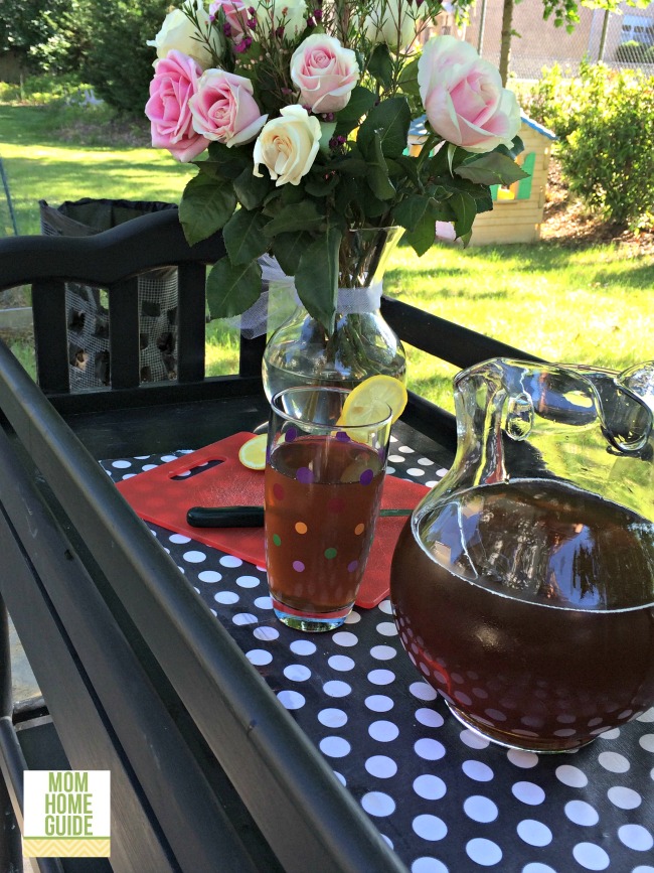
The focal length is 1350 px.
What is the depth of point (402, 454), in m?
1.23
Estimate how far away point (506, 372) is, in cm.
83.0
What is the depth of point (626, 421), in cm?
81.2
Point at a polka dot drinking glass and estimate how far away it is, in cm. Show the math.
Location: (320, 503)
Edges: (312, 630), (328, 389)
Apparent size = √((328 − 312)² + (630 − 389)²) = 242 px
True size ≈ 16.0 cm
Distance = focal length × true size ÷ apparent size = 1350 × 16.0 ÷ 242 = 89.3 cm
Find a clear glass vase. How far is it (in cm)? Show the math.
Location: (350, 330)
Edges: (270, 397), (402, 230)
Apparent size = √((402 − 270)² + (397 − 230)²) = 213 px
True size ≈ 16.5 cm
Distance = focal length × true size ÷ apparent size = 1350 × 16.5 ÷ 213 = 104.6 cm
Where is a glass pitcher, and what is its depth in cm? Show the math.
Location: (538, 556)
Edges: (520, 746), (556, 366)
Apparent size = √((556 − 520)² + (746 − 366)²) = 382 px
True size ≈ 22.8 cm
Distance = focal length × true size ÷ apparent size = 1350 × 22.8 ÷ 382 = 80.6 cm
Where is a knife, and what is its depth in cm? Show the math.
Location: (242, 517)
Edges: (186, 517), (412, 511)
Apparent size = √((412 − 186)² + (517 − 511)²) = 226 px
True size ≈ 17.3 cm
Distance = focal length × true size ÷ apparent size = 1350 × 17.3 ÷ 226 = 103.3 cm
